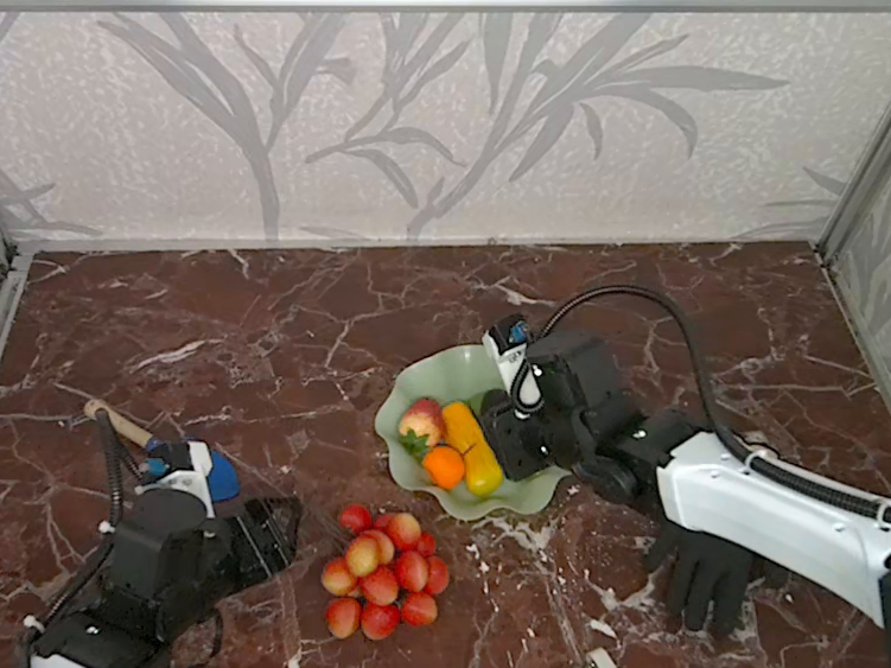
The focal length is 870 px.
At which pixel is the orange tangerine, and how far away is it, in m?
(443, 465), 0.975 m
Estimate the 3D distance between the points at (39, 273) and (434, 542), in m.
0.676
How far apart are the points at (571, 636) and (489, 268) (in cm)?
51.6
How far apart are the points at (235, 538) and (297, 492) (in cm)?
23.6
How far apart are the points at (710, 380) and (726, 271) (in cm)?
19.9
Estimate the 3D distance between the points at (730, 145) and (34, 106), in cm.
90.2
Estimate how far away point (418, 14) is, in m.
1.011
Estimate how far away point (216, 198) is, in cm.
121.4
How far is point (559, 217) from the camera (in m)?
1.251
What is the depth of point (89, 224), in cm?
124.4
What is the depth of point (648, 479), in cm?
64.1
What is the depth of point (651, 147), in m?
1.168
